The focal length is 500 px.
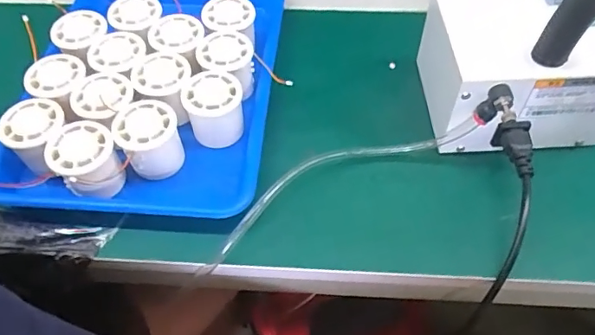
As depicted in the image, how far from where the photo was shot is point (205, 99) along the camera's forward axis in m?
0.464

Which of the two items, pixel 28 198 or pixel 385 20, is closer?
pixel 28 198

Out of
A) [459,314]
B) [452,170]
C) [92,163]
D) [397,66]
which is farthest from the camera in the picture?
[459,314]

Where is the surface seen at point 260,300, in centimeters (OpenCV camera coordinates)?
(-5.4, 19.5, 73.3)

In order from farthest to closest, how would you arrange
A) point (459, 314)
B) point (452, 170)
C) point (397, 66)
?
1. point (459, 314)
2. point (397, 66)
3. point (452, 170)

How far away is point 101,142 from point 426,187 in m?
0.303

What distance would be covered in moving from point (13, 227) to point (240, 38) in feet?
0.913

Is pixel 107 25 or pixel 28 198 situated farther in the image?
pixel 107 25

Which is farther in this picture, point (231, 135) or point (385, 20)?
point (385, 20)

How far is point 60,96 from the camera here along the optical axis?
0.476m

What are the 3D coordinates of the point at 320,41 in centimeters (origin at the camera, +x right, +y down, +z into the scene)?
(2.7, -14.9, 58.7)

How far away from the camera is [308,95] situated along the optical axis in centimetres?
54.3

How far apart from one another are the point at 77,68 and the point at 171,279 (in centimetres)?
22.5

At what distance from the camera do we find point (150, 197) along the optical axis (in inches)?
17.98

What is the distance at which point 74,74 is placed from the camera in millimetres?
487

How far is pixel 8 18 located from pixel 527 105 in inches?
24.71

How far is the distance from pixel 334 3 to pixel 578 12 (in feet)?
1.035

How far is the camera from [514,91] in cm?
41.9

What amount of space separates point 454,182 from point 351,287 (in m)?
0.142

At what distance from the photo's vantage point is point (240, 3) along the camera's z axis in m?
0.542

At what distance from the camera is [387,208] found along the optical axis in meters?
0.478

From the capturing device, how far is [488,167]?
483 millimetres

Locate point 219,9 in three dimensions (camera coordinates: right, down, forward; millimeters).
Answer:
(-84, -171, 537)
